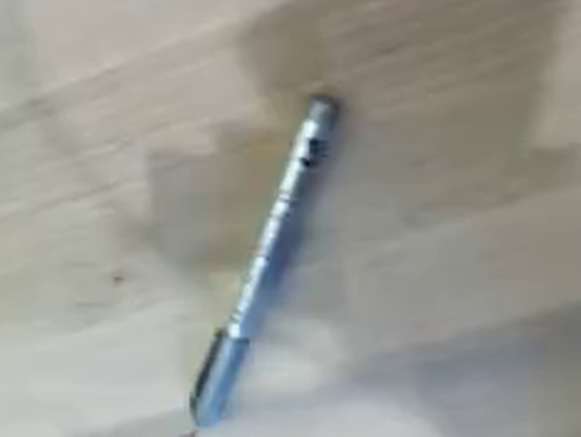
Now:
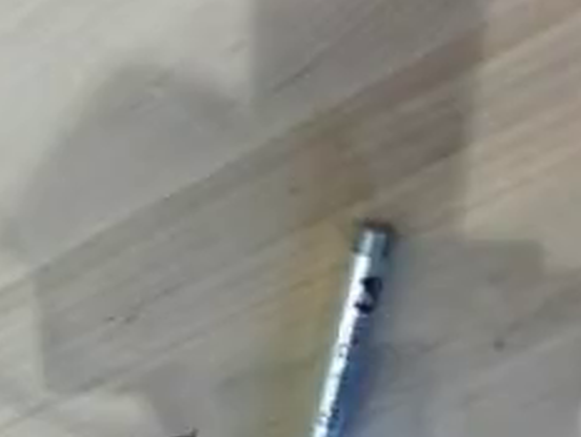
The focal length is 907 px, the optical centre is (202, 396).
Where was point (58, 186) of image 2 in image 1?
[88, 22]
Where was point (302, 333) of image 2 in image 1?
[259, 180]
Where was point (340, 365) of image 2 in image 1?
[281, 209]
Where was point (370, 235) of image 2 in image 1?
[318, 105]
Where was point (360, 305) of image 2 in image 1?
[303, 161]
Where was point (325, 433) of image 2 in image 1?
[263, 264]
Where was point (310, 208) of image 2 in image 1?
[279, 76]
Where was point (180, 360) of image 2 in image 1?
[160, 186]
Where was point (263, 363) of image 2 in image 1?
[224, 200]
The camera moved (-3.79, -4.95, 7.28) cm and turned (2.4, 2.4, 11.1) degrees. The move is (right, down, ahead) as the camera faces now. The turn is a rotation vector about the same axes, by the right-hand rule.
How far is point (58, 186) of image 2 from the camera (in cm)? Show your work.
Same point in image 1: (88, 22)
Lens distortion: small
Without the rotation = (88, 22) rotated by (-2.4, -2.4, -11.1) degrees = (-14, 95)
Parallax in y = 95 − 186 = -91 px
Pixels from centre = 95 − 396 = -301 px
Depth = (focal length × move down − pixels from centre × move ahead) / parallax = (907 × (-4.95) − (-301) × 7.28) / (-91) = (-4489.65 − (-2191.28)) / (-91) = -2298.37 / (-91) = 25.3 cm
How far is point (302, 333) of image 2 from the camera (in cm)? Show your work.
Same point in image 1: (259, 180)
Lens distortion: small
Without the rotation = (259, 180) rotated by (-2.4, -2.4, -11.1) degrees = (182, 217)
Parallax in x = 182 − 302 = -120 px
Pixels from centre = 182 − 202 = -20 px
Depth = (focal length × move right − pixels from centre × move ahead) / parallax = (907 × (-3.79) − (-20) × 7.28) / (-120) = (-3437.53 − (-145.6)) / (-120) = -3291.93 / (-120) = 27.4 cm
